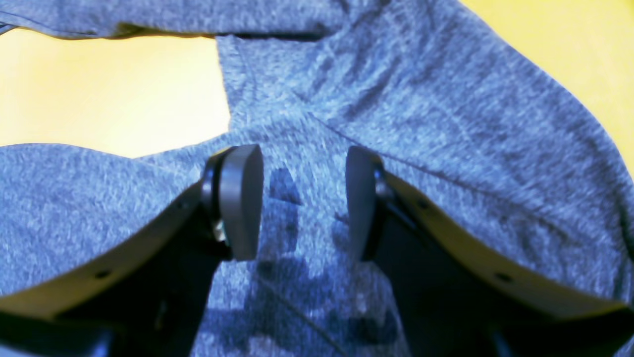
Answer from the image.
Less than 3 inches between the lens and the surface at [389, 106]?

No

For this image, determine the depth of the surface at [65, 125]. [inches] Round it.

7 inches

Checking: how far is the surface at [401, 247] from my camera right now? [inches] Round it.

3 inches

